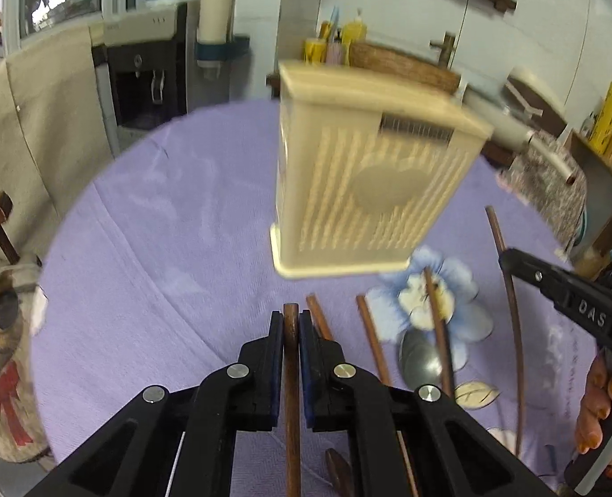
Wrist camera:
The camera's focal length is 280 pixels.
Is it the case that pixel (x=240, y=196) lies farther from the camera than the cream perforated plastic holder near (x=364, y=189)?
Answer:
Yes.
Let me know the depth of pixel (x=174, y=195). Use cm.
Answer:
About 27.6 centimeters.
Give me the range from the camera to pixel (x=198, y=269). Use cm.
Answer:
About 22.2 centimeters.
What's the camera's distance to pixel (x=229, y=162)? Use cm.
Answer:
About 32.9 centimeters.
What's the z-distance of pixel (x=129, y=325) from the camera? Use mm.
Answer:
About 176 millimeters.
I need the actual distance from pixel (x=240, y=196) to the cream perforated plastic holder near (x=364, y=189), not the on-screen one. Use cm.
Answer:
About 16.2 centimeters.
